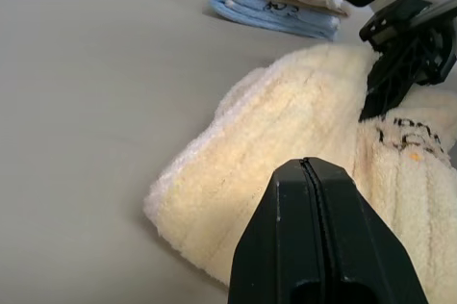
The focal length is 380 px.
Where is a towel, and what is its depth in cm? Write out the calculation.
Position in the image: (242, 9)
Edges: (210, 1), (337, 29)
Size in the image = √((337 - 210)² + (29 - 1)²) = 130 px
Real size ≈ 15.2 cm
Depth = focal length × real size / size in the image = 380 × 15.2 / 130 = 44.4 cm
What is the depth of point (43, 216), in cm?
15.8
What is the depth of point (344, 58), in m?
0.245
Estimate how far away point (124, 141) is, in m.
0.209
